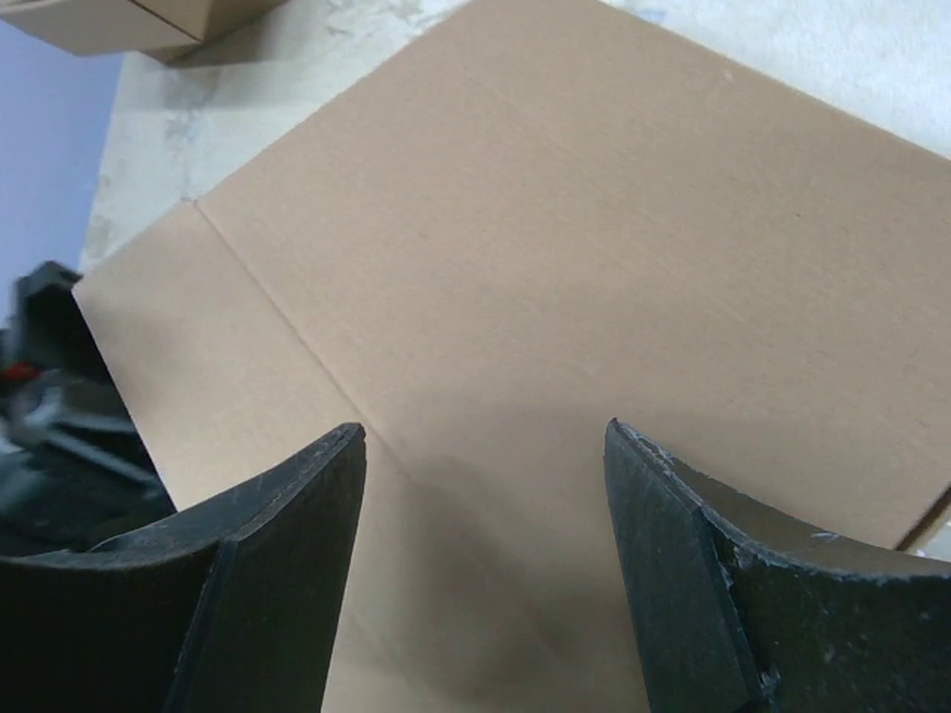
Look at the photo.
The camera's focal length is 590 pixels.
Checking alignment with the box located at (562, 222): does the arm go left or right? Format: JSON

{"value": "right"}

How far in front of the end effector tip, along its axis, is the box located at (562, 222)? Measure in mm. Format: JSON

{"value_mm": 102}

